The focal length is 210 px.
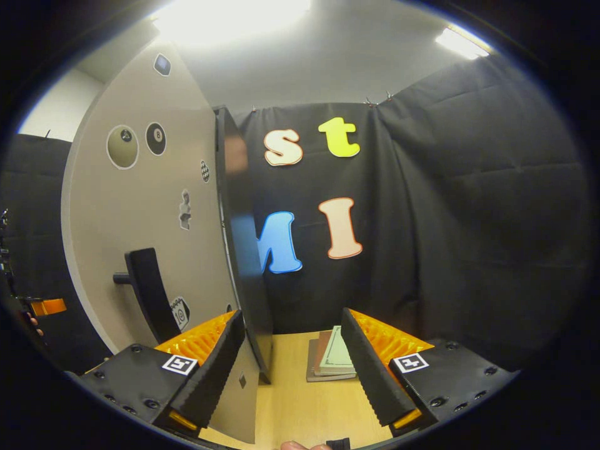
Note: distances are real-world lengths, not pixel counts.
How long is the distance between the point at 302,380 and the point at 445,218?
85.6 centimetres

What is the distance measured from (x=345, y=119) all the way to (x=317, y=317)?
124.6 centimetres

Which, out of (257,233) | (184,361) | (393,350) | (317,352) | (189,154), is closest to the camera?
(184,361)

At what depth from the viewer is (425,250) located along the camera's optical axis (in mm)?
739

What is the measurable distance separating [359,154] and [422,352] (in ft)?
3.555

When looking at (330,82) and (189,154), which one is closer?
(189,154)

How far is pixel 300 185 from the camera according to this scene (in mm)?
931

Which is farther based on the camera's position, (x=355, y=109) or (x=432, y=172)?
(x=355, y=109)

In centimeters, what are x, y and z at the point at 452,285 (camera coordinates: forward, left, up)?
(60.1, -62.3, -27.0)

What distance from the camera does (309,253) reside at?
909 mm

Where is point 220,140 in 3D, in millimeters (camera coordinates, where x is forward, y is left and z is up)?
(397, 182, 224)

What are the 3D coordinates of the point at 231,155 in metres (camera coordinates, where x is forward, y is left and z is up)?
(0.454, 0.170, 0.199)

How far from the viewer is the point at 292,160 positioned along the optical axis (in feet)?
3.065

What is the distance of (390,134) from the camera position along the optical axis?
0.910m

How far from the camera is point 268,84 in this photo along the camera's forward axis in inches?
39.42

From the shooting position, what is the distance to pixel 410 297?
2.663 ft

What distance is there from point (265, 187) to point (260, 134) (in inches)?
13.28

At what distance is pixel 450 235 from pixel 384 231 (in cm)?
34.6

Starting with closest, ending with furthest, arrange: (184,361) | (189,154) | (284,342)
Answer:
1. (184,361)
2. (189,154)
3. (284,342)

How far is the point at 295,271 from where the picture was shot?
2.930 feet

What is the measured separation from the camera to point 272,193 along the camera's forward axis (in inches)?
35.42

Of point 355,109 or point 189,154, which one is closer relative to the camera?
point 189,154

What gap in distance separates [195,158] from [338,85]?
50.63 inches
